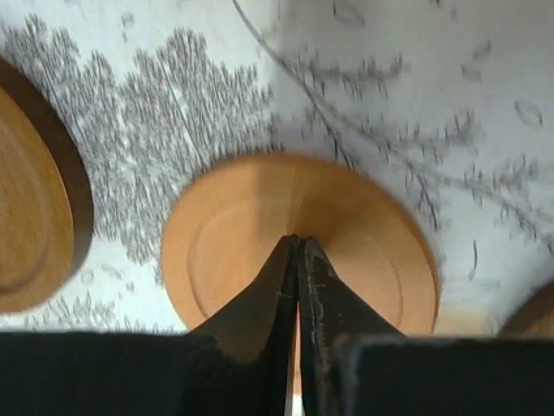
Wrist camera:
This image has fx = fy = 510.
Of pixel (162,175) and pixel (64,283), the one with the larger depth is pixel (64,283).
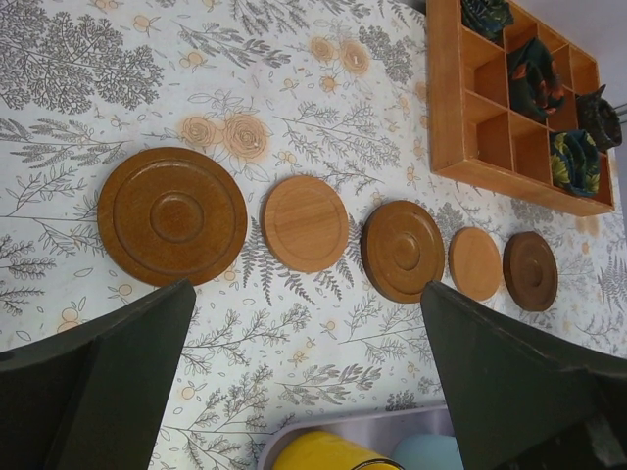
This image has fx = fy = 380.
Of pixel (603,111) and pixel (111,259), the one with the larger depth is pixel (603,111).
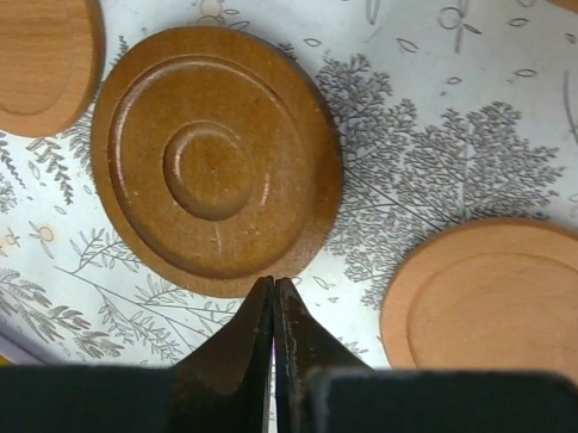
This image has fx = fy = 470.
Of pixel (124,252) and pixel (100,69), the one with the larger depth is pixel (124,252).
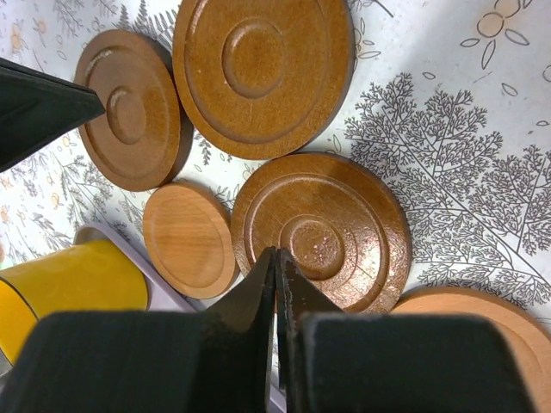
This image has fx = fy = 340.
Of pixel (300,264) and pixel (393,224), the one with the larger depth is pixel (300,264).
